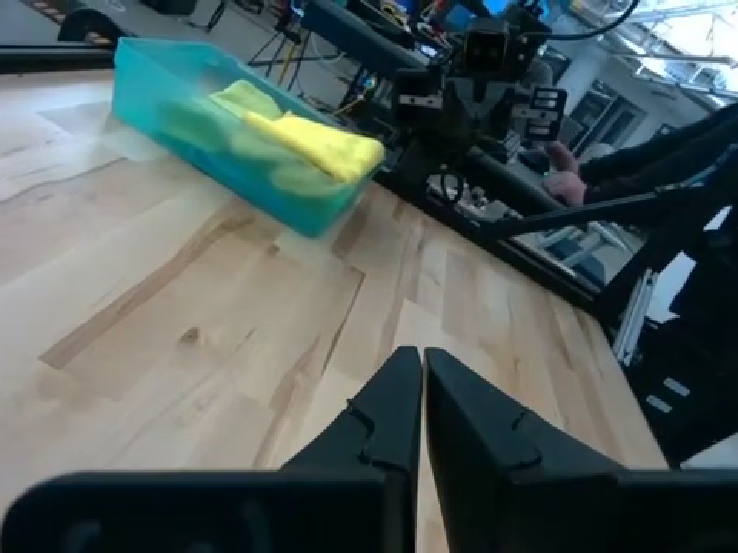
[request] Depth reading at the spot at (x=366, y=245)?
(a) 90.5 cm (b) 18.9 cm (c) 8.6 cm (d) 41.3 cm
[reply] (d)
[request] Guess how far the spot at (x=314, y=380) is from the lens.
(a) 5.9 cm (b) 27.4 cm (c) 16.4 cm (d) 9.9 cm
[reply] (b)
[request] Along the viewing direction, how far away is the spot at (x=179, y=143)?
(a) 64.2 cm (b) 108.2 cm (c) 38.1 cm (d) 22.6 cm
[reply] (c)
